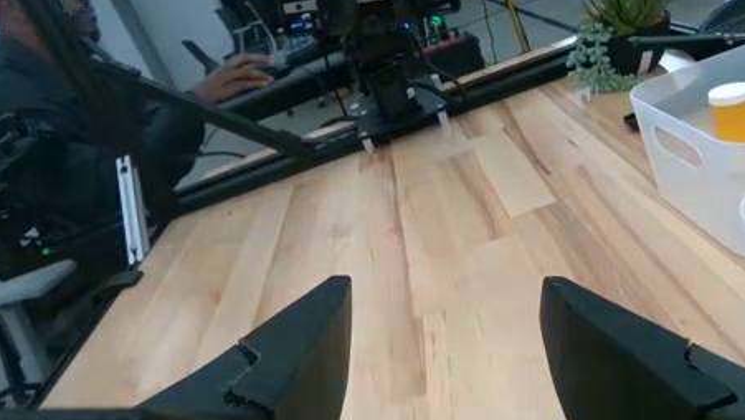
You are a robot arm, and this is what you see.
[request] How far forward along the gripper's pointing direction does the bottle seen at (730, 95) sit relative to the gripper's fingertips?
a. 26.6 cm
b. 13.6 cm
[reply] a.
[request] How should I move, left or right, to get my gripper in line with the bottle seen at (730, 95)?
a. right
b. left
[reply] a.
